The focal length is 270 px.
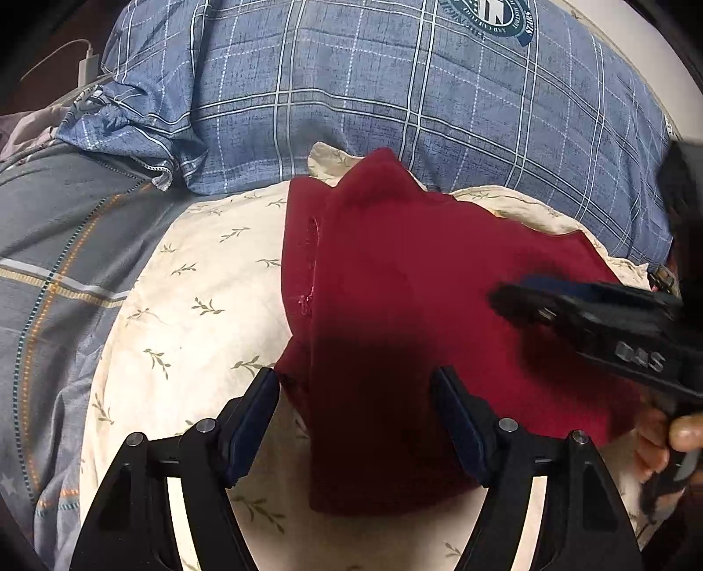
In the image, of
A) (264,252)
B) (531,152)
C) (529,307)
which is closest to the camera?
(529,307)

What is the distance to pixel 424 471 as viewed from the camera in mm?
96

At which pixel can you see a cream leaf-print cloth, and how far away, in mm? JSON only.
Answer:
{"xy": [189, 307], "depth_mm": 145}

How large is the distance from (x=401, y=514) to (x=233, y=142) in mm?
348

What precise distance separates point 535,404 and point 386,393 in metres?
0.08

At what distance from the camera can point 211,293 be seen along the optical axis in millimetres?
153

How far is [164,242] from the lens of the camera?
7.87 inches

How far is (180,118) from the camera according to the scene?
0.632 ft

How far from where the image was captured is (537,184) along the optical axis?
0.910ft

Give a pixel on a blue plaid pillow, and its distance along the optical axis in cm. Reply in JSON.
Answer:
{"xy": [351, 88], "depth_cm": 22.1}

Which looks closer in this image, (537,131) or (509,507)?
(509,507)

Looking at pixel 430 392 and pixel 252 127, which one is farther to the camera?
pixel 252 127

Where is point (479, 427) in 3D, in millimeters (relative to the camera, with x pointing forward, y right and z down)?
(70, 38, 39)

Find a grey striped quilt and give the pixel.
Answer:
(52, 245)

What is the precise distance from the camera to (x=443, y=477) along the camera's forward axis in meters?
0.09

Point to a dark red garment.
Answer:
(395, 272)

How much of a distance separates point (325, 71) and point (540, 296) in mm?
286

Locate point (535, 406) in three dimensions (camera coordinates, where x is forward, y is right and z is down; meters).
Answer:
(0.110, 0.094, 0.056)

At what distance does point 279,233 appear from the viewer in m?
0.20

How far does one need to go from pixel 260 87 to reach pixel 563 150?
0.40m

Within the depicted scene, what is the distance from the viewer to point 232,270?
167 mm
